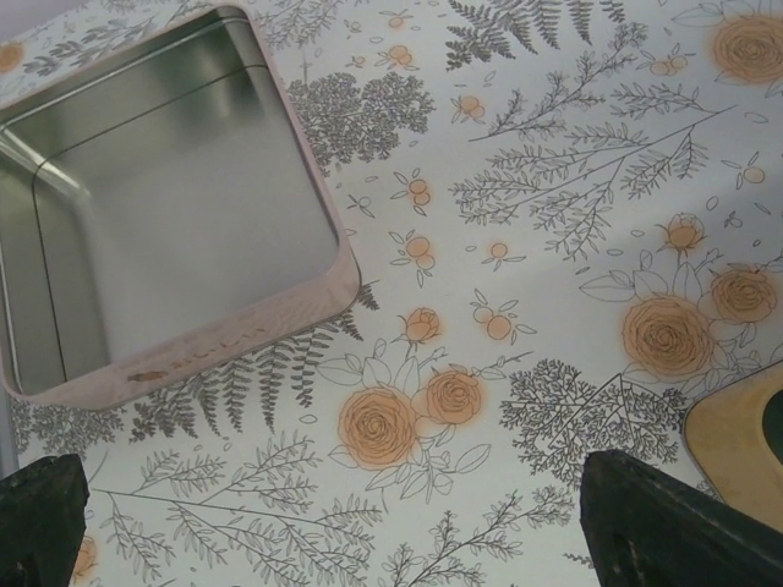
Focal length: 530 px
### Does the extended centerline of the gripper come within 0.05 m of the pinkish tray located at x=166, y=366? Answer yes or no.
no

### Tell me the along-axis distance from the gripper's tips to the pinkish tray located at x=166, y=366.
0.155 m

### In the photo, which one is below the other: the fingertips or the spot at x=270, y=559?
the spot at x=270, y=559

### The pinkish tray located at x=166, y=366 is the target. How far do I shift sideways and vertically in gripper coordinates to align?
0.082 m to the left / 0.076 m down

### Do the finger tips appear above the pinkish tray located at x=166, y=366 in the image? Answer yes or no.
no

